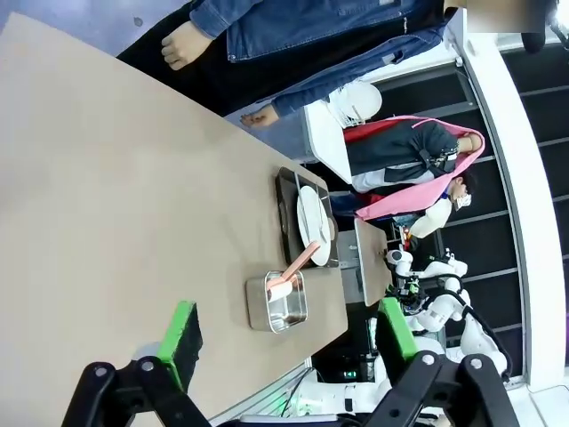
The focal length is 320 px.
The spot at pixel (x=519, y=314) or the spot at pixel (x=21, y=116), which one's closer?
The spot at pixel (x=21, y=116) is closest.
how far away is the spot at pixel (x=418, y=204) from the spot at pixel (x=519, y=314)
The distance is about 341 centimeters.
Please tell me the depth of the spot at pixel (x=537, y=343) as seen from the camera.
Approximately 323 centimeters.
